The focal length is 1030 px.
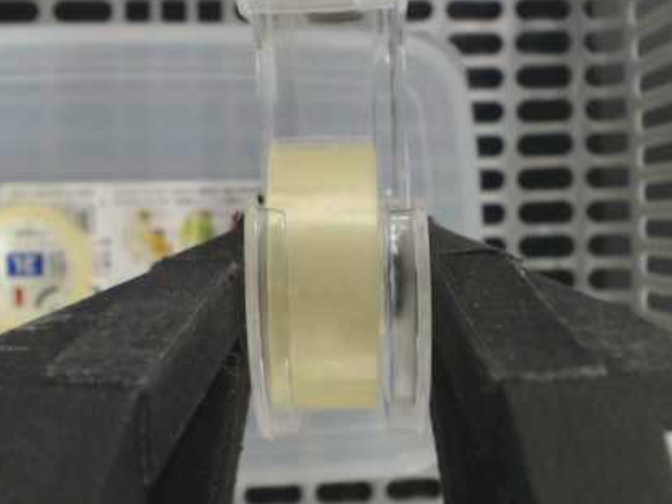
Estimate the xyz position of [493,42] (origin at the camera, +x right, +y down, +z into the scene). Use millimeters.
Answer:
(68, -90, 438)

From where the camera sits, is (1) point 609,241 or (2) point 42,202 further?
(1) point 609,241

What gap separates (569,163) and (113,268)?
200 millimetres

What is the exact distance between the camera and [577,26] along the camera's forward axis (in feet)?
1.427

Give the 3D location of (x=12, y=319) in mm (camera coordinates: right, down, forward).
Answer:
(-105, 22, 337)

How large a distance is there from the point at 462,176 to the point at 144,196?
10.9 centimetres

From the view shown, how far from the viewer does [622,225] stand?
0.431 m

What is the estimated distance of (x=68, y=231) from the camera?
335 mm

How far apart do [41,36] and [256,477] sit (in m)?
0.167

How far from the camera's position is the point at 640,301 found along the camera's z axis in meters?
0.423

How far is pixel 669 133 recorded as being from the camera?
1.291ft

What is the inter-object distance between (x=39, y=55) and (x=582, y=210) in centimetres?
23.0

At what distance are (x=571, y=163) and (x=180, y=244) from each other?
180 mm

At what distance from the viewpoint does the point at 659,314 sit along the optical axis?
1.344 feet

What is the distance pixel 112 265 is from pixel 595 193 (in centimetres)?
20.9

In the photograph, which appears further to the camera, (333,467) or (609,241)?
(609,241)

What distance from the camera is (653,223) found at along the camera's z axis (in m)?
0.418

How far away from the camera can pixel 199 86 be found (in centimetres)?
34.9

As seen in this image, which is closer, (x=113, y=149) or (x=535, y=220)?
(x=113, y=149)

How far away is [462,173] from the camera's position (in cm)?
35.6

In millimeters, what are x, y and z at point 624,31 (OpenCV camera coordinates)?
(119, -91, 419)
